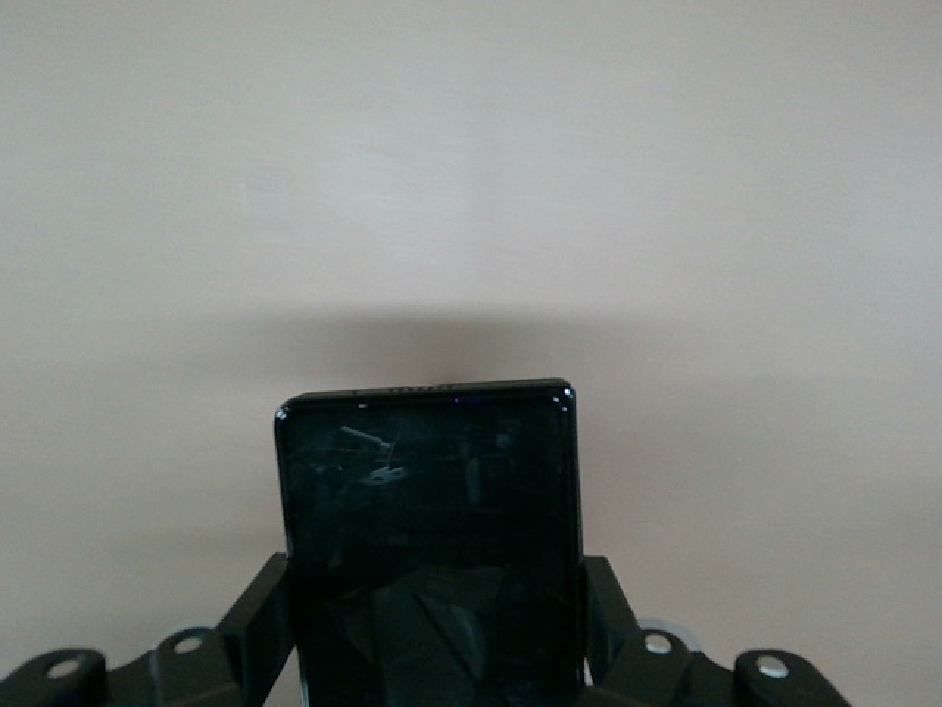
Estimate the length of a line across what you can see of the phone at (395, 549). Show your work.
True size: about 6.9 cm
Edges: (288, 555), (579, 541)
Size in the image = sqrt((579 - 288)^2 + (555 - 541)^2) = 291 px
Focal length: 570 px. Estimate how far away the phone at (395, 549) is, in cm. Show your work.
Depth = focal length * true size / size in the image = 570 * 6.9 / 291 = 13.5 cm
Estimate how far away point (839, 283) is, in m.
0.254
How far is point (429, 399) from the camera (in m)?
0.131
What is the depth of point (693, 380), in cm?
26.0
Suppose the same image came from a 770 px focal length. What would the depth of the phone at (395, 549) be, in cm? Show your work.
Depth = focal length * true size / size in the image = 770 * 6.9 / 291 = 18.3 cm
